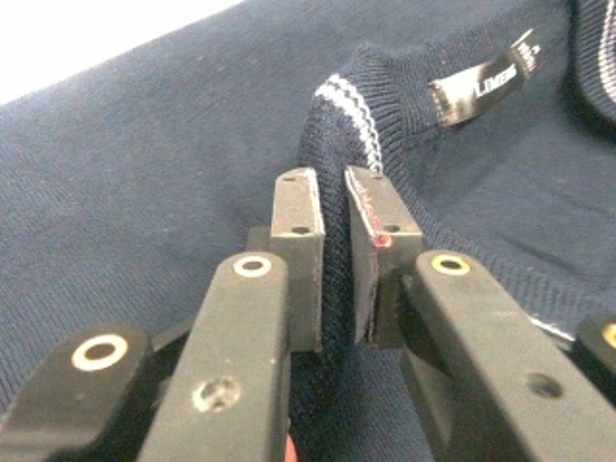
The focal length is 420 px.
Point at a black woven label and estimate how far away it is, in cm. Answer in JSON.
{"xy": [466, 93], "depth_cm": 17.3}
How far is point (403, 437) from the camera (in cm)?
11.1
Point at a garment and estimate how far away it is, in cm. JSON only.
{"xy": [79, 203], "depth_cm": 15.9}
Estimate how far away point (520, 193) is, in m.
0.18
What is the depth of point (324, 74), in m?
0.20
